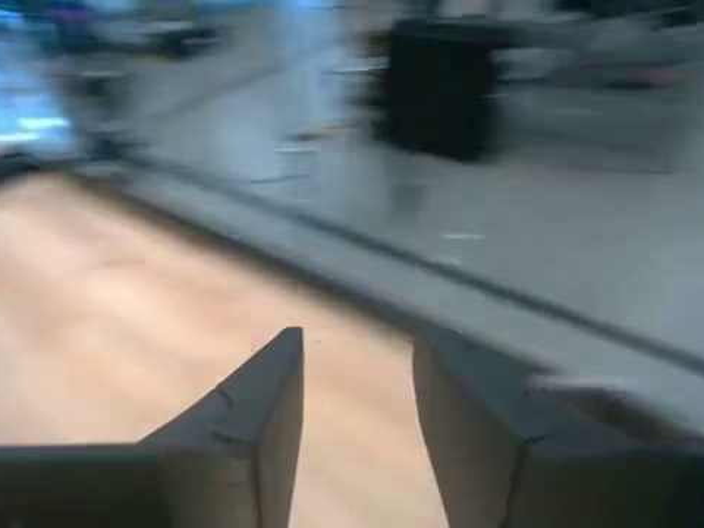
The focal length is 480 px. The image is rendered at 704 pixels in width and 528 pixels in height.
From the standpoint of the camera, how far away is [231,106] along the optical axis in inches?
119.69

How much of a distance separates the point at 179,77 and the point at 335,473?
380.6cm

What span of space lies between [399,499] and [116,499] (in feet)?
0.925

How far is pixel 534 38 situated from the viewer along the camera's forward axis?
2.515 metres

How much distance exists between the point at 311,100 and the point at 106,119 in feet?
4.117

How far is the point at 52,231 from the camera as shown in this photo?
1.644 feet

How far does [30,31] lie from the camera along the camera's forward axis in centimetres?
319.2

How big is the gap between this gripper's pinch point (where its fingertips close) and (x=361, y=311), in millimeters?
290

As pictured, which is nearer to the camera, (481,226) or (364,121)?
(481,226)

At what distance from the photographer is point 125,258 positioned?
18.23 inches

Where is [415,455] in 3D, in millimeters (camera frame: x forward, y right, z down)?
(305, 40, 122)

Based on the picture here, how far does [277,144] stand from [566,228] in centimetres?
152.0

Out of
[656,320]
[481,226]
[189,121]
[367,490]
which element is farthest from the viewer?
[189,121]

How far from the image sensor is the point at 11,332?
0.385 m

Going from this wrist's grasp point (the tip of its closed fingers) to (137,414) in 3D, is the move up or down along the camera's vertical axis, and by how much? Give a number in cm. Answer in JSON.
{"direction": "down", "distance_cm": 8.8}

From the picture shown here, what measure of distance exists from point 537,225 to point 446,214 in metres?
0.363

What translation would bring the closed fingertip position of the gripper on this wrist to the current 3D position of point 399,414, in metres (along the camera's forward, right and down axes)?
(0.219, 0.030, 0.084)

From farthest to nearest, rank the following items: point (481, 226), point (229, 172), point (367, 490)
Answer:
point (229, 172) > point (481, 226) > point (367, 490)

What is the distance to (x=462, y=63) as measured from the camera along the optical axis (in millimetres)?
2149

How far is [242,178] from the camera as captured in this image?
2342 millimetres

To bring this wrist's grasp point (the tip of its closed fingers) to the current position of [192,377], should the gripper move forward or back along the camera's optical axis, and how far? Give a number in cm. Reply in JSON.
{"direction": "forward", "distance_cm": 24.1}

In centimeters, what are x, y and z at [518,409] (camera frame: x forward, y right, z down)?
(7.0, 2.4, 2.1)

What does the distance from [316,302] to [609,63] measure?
102.47 inches

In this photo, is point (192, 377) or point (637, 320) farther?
point (637, 320)

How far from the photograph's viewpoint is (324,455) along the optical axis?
30.4cm

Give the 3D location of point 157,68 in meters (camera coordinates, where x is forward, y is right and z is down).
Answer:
(3.679, -1.558, -1.568)

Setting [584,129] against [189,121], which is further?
[189,121]
